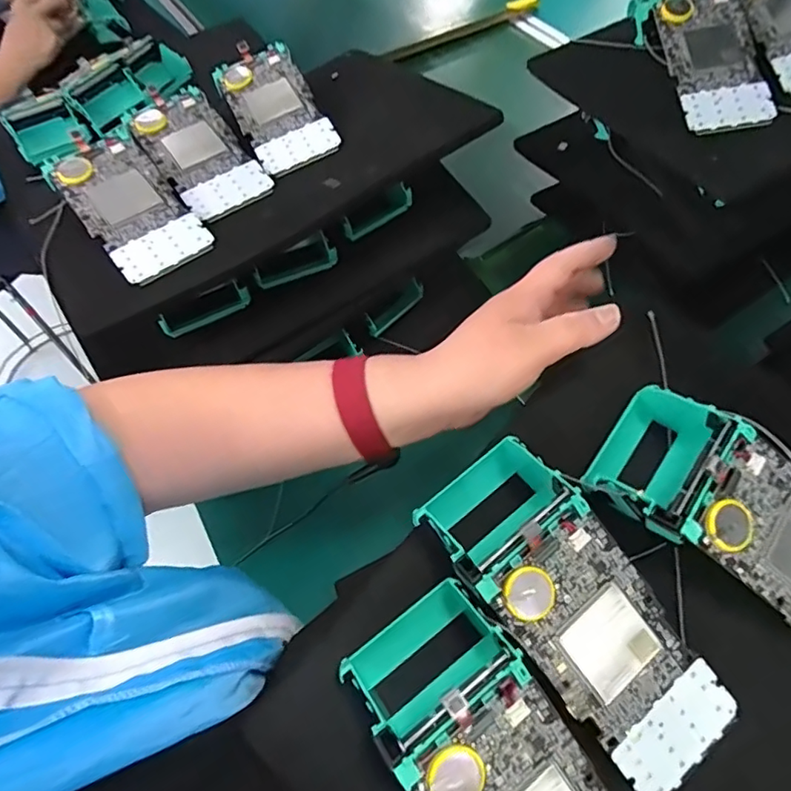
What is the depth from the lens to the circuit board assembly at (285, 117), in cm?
46.5
